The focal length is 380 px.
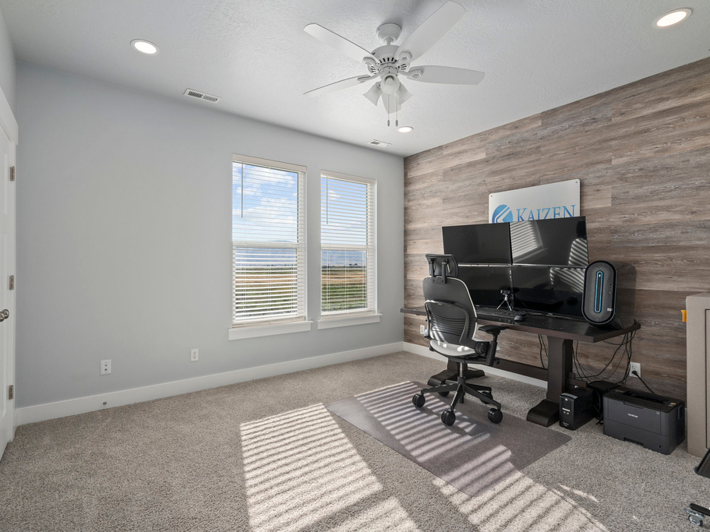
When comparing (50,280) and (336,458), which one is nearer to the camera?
(336,458)

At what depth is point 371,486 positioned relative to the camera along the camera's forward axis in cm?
207

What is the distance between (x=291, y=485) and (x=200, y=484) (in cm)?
51

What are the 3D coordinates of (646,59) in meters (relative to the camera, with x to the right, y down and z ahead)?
(2.13, -1.51, 2.82)

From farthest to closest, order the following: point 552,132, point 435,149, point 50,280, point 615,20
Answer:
point 435,149 → point 552,132 → point 50,280 → point 615,20

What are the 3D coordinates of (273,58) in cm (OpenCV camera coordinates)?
(-60, -152, 274)

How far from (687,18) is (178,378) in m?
4.62

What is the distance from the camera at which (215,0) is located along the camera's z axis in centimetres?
215

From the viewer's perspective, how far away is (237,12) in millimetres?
2250

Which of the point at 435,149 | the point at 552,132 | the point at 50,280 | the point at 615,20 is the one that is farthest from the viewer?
the point at 435,149

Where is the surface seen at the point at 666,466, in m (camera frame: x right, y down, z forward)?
(1.86, 1.20, 2.30)

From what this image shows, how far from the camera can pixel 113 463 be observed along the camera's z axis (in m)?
2.27

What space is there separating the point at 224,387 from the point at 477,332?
251 cm

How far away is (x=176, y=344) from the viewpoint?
3442 millimetres

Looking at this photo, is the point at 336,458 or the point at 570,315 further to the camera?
the point at 570,315

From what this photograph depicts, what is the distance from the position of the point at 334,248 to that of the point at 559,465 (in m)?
3.11

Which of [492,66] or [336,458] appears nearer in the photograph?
[336,458]

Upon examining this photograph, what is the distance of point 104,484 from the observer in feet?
6.71

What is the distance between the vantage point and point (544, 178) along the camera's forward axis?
12.4 ft

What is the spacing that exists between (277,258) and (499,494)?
296cm

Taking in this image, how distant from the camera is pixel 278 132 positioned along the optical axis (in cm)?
411

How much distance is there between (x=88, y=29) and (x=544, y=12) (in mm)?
2870

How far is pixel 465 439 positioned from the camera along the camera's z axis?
2.64 meters
